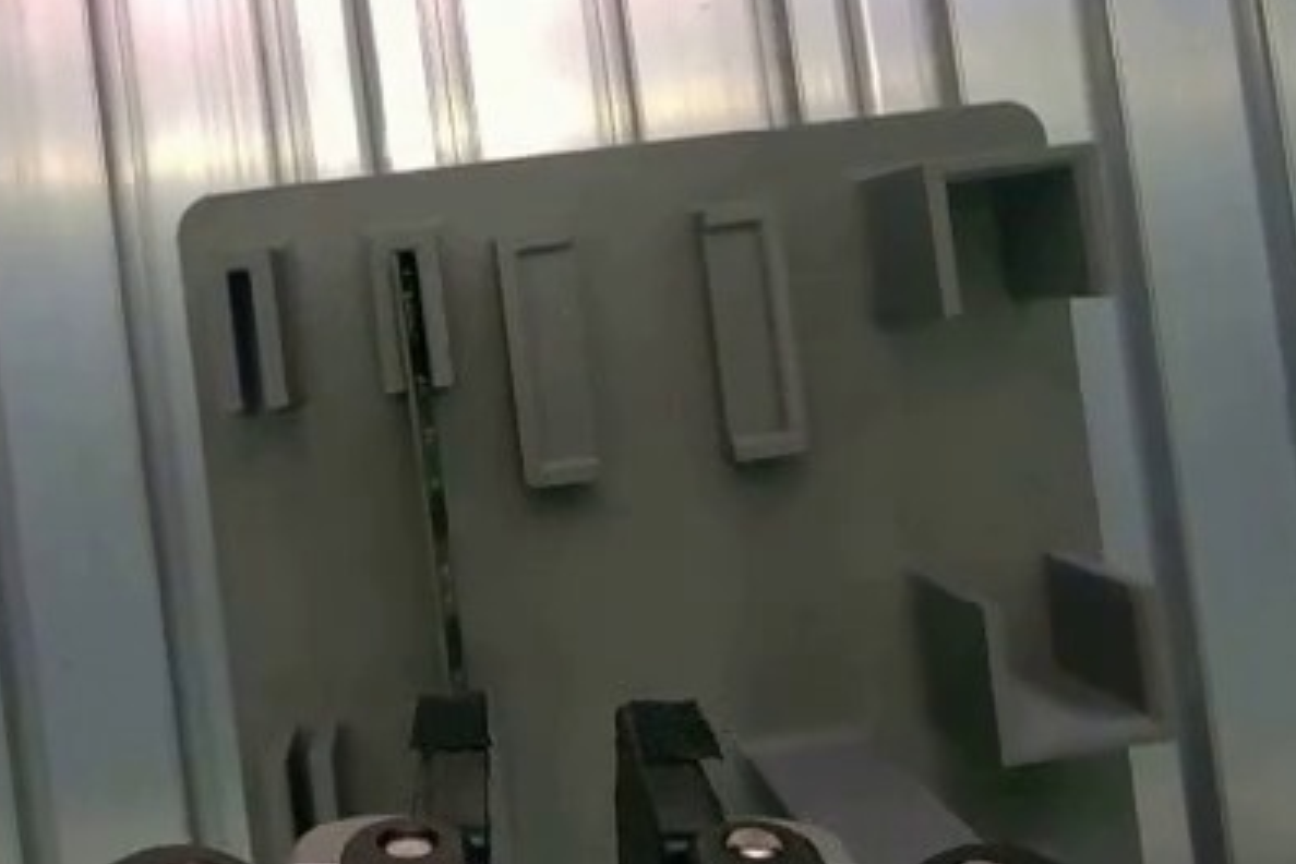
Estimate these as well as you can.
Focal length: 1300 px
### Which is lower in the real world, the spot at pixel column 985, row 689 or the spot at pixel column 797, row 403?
spot at pixel column 797, row 403

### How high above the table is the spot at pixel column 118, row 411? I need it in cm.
0

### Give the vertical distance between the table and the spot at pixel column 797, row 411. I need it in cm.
2

